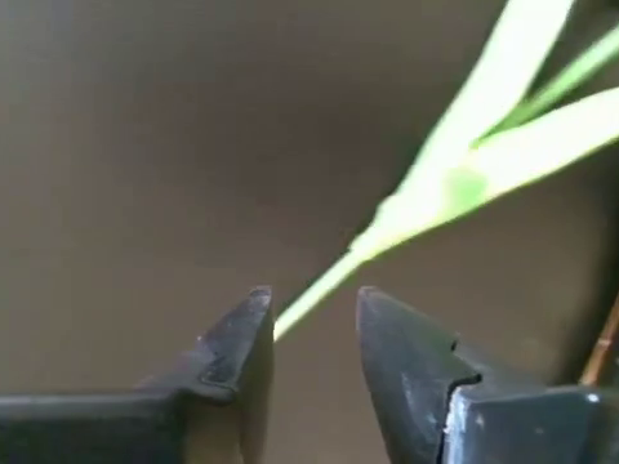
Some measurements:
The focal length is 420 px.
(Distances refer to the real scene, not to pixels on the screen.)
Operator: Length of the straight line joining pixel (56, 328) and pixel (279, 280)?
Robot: That's roughly 9cm.
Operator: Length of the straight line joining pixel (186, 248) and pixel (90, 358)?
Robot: That's roughly 7cm.
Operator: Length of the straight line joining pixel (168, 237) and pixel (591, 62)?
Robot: That's roughly 14cm.
